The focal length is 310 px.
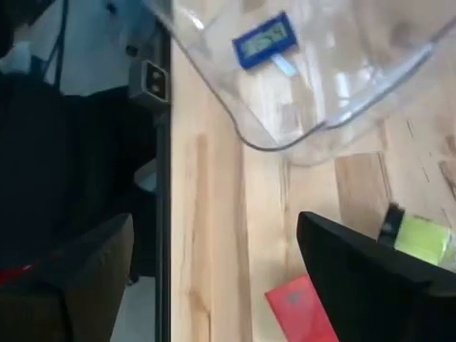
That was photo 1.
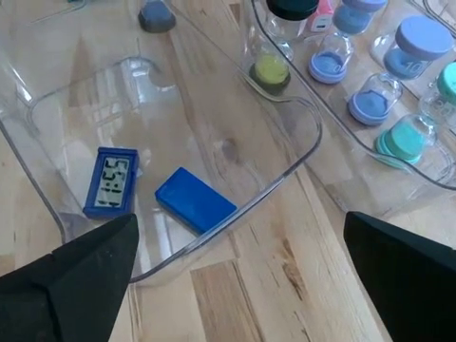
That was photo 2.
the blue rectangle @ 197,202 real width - 0.04 m.
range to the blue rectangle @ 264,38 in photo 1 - 0.32 m.
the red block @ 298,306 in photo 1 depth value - 0.24 m.
